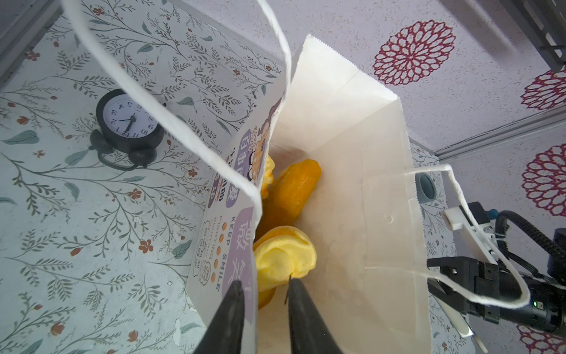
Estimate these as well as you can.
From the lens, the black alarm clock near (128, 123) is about 29.3 cm away.
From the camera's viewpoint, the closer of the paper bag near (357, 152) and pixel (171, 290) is the paper bag near (357, 152).
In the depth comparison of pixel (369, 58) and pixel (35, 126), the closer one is pixel (35, 126).
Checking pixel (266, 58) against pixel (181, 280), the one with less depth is pixel (181, 280).
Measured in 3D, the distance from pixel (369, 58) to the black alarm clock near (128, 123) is 57.4 cm.
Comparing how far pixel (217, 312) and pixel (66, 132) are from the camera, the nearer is pixel (217, 312).
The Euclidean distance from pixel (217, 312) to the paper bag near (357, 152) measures 19.6 cm.
